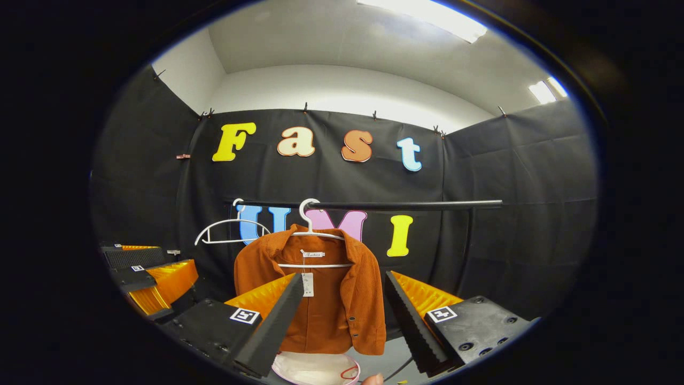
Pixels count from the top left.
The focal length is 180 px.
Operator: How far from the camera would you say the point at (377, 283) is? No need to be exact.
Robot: Roughly 40 cm
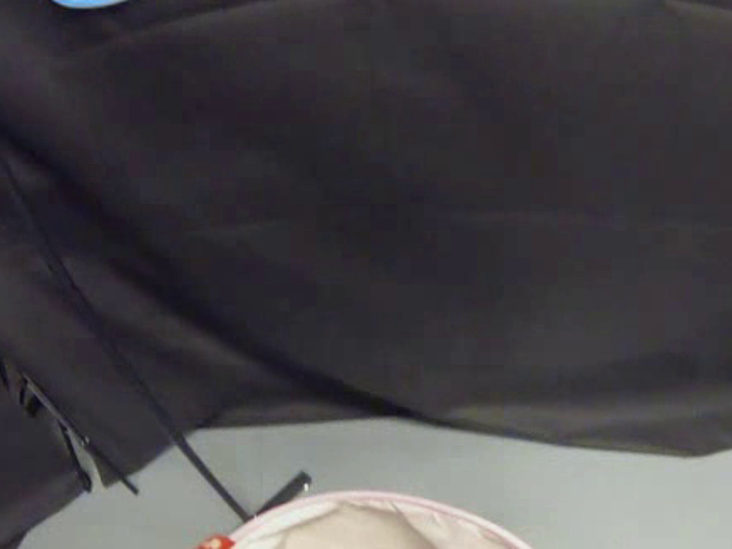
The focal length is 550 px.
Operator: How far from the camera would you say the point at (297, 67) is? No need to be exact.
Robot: Roughly 60 cm
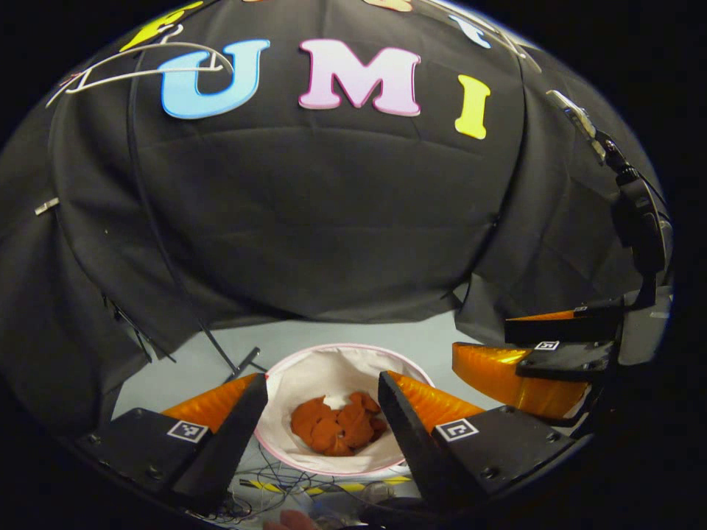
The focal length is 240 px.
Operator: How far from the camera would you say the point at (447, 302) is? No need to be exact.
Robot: Roughly 120 cm
